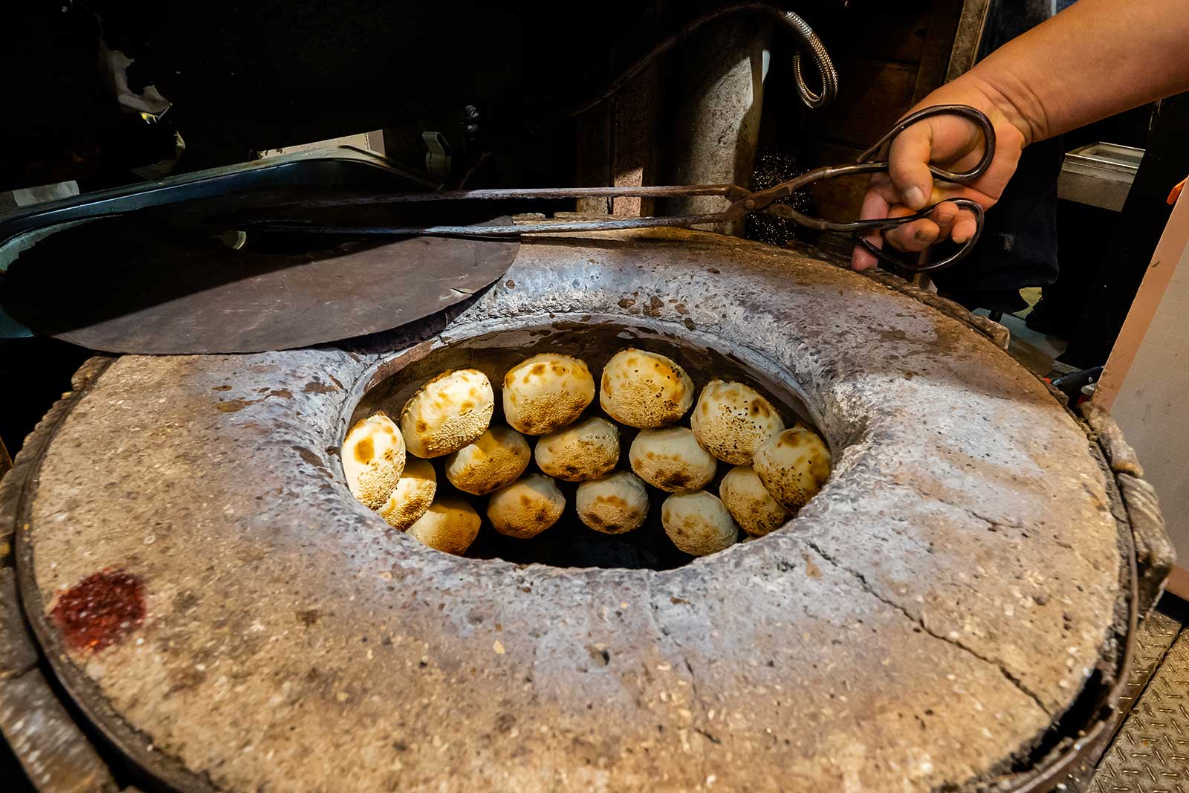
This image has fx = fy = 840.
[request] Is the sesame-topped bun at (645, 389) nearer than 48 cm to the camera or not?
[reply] No.
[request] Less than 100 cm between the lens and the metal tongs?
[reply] Yes.
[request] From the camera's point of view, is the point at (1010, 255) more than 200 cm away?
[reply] No.
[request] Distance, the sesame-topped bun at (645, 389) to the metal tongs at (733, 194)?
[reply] Approximately 18.8 cm.
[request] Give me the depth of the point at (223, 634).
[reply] Approximately 42.8 cm.
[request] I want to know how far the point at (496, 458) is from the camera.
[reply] Approximately 83.0 cm.
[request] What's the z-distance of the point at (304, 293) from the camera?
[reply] Approximately 65.9 cm.
